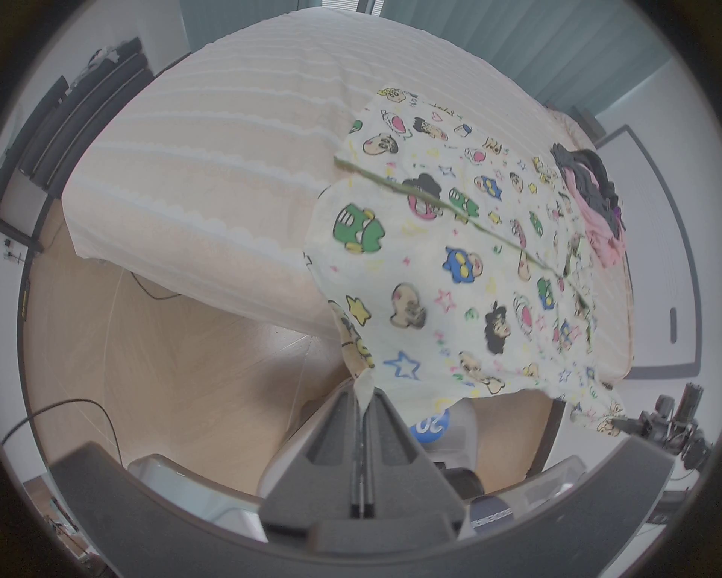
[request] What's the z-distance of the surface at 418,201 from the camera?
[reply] 19.6 centimetres
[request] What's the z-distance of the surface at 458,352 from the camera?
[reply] 16.9 centimetres
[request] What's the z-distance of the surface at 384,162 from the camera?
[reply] 19.5 centimetres
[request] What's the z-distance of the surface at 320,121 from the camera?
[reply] 19.9 centimetres
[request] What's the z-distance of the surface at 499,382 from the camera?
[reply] 17.9 centimetres
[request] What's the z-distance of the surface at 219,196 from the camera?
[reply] 15.7 centimetres
